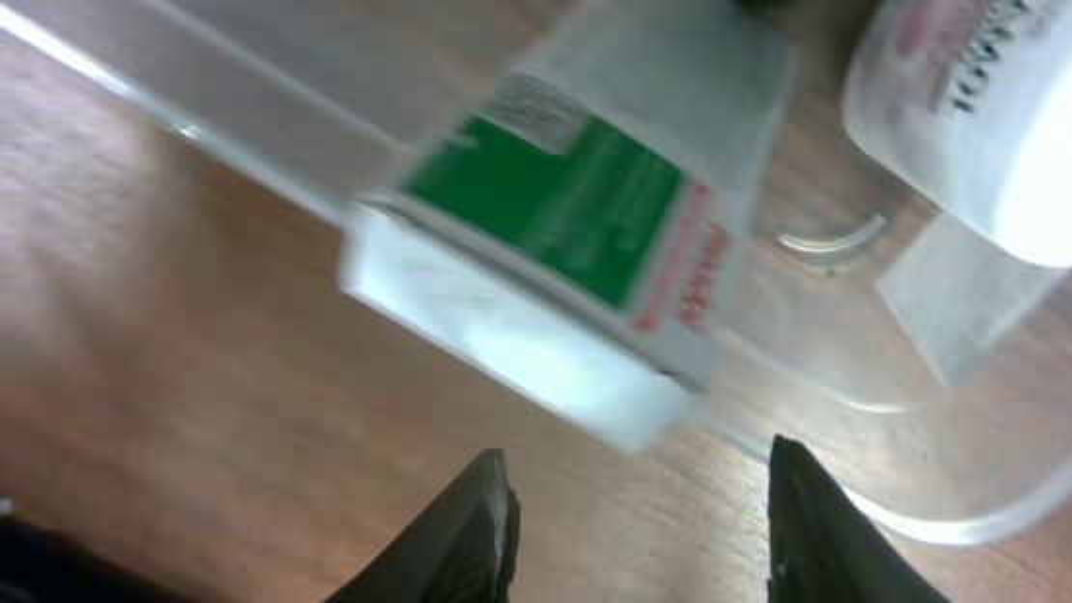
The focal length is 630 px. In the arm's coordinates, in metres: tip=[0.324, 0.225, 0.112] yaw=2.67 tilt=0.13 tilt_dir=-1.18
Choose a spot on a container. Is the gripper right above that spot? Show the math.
Container: pixel (298, 35)
Where the gripper would land: (650, 234)
Gap right in the image ≈ -0.115 m
Gap up in the image ≈ 0.062 m
Image right, in the arm's axes = (cos(yaw), sin(yaw)) = (cos(2.67), sin(2.67)) = (-0.891, 0.454)
Image up, in the arm's axes = (-sin(yaw), cos(yaw)) = (-0.454, -0.891)
Move = gap right · image right + gap up · image up = -0.115 · (-0.891, 0.454) + 0.062 · (-0.454, -0.891) = (0.074, -0.107) m
Target = tip + move = (0.324, 0.225) + (0.074, -0.107) = (0.398, 0.118) m
Distance to move = √(0.074² + (-0.107)²) = 0.130 m
Lined up (within 0.02 m)? 0.130 ≥ 0.02, so no
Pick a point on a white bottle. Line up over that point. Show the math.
White bottle: pixel (1040, 84)
Where the gripper would land: (650, 234)
Gap right in the image ≈ 0.061 m
Gap up in the image ≈ 0.057 m
Image right, in the arm's axes = (cos(yaw), sin(yaw)) = (cos(2.67), sin(2.67)) = (-0.891, 0.454)
Image up, in the arm's axes = (-sin(yaw), cos(yaw)) = (-0.454, -0.891)
Move = gap right · image right + gap up · image up = 0.061 · (-0.891, 0.454) + 0.057 · (-0.454, -0.891) = (-0.080, -0.023) m
Target = tip + move = (0.324, 0.225) + (-0.080, -0.023) = (0.244, 0.202) m
Distance to move = √((-0.080)² + (-0.023)²) = 0.083 m
Lined up before moving (within 0.02 m)? 0.083 ≥ 0.02, so no
